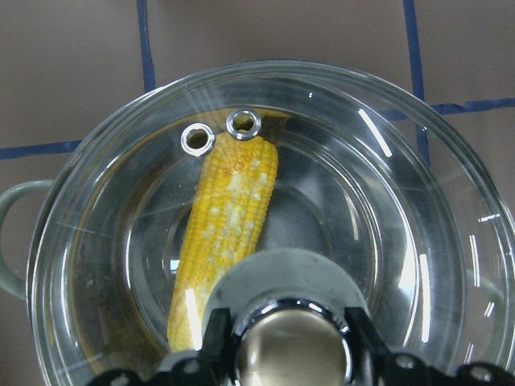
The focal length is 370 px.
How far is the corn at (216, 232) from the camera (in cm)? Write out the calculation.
Real size ≈ 4.8 cm
Edges: (187, 225), (257, 242)
Size in the image = √((257 - 187)² + (242 - 225)²) = 72 px
Depth = focal length × real size / size in the image = 370 × 4.8 / 72 = 24.7 cm
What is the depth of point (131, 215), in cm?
23.6
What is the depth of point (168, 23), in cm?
33.4
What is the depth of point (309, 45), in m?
0.335
